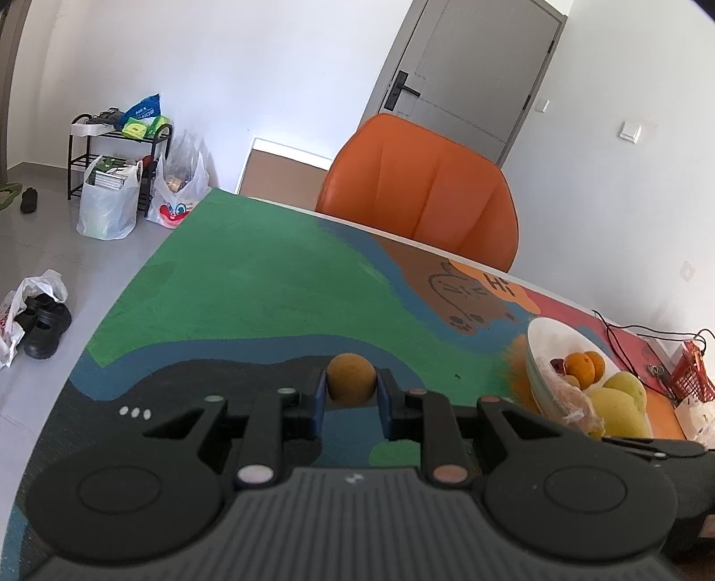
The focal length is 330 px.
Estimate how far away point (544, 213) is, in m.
1.354
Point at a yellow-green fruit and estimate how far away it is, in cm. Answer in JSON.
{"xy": [614, 406], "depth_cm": 20.2}
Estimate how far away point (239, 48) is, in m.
1.266
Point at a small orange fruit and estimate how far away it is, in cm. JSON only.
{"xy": [577, 364], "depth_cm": 28.6}
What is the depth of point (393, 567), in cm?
3.8
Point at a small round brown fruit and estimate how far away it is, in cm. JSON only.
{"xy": [351, 374], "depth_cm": 13.2}
